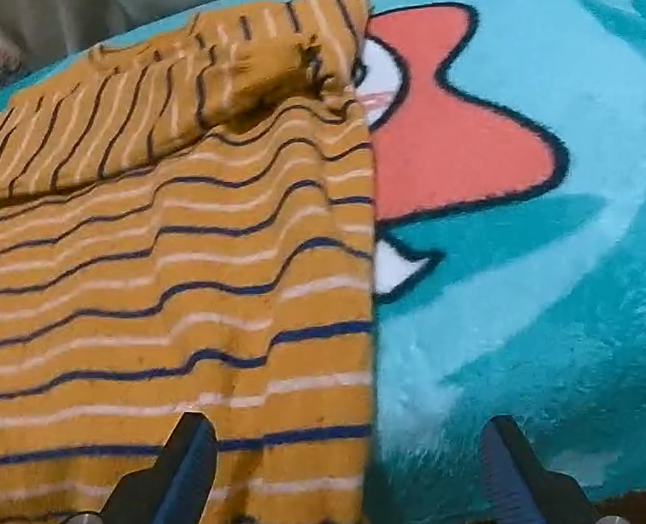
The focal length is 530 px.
**For my depth test, please say which of point (514,159) and point (162,379) is the farther object.**
point (514,159)

**Estimate the depth separation of point (108,311) relative to point (441,418). I need it in millimetres. A rough figure will do. Just the number.**
51

**what depth is point (294,174) at
I need it in millimetres. A rough figure will do. Just the number.**
282

**dist point (441,418) to point (514,159), in millimetres? A rough figure will do. Just the number.**
160

**Tell me if point (389,238) is nearer to the camera than 470 millimetres. Return a boolean.**
true

**Need depth of point (253,213) from the camera. I need it in millimetres. A rough figure will do. Just the number.**
304

**Checking: how far is point (389,238) from point (294,174), in millimetres? A rough figure will do. Just the number.**
61

